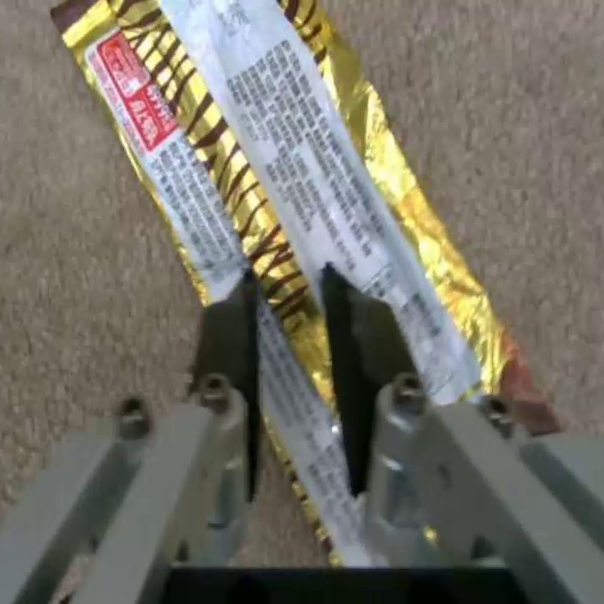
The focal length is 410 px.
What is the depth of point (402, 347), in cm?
9.9
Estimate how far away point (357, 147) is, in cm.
12.7
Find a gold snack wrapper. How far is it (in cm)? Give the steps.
Position in the image: (247, 116)
Opposite edges: (199, 294), (416, 183)
Size in the image = √((416 − 199)² + (294 − 183)²) = 244 px
Real size ≈ 7.2 cm
Distance from the camera = focal length × real size / size in the image = 410 × 7.2 / 244 = 12.1 cm
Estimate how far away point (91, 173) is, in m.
0.136
